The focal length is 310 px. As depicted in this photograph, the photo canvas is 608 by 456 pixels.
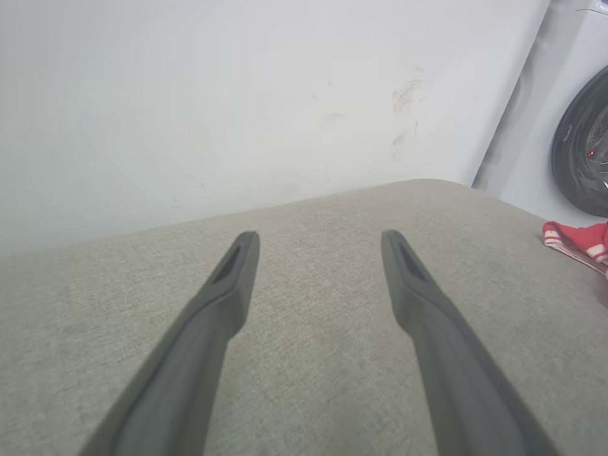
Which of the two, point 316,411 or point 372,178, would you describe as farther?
point 372,178

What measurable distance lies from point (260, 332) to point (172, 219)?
325 millimetres

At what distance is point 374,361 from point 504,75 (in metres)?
0.950

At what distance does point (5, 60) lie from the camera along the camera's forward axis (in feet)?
0.946

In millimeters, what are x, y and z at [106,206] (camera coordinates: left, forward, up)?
(244, 401, 27)

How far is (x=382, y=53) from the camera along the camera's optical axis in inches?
21.07

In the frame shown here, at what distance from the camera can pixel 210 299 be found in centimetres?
7.7

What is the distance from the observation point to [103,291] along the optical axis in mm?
209

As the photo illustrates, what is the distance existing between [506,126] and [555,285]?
0.851 meters

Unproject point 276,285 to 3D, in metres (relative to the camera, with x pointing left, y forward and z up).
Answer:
(0.020, 0.228, -0.041)

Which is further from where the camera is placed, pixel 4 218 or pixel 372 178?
pixel 372 178

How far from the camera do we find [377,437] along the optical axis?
143mm

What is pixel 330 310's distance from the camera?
0.694 ft

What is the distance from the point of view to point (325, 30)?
0.457 meters

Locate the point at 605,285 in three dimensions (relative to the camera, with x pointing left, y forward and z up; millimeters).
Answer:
(-306, 285, -59)

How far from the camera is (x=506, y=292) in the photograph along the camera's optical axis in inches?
9.84

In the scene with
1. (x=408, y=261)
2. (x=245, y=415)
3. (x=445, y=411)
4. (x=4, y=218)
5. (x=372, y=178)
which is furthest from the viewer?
(x=372, y=178)

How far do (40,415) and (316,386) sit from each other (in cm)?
12.2

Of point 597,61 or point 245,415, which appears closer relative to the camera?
point 245,415

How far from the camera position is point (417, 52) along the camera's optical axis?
0.583 m

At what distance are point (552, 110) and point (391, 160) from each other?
53.9cm

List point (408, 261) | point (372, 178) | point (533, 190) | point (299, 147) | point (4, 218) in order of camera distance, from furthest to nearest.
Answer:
1. point (533, 190)
2. point (372, 178)
3. point (299, 147)
4. point (4, 218)
5. point (408, 261)

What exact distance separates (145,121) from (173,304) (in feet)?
0.893
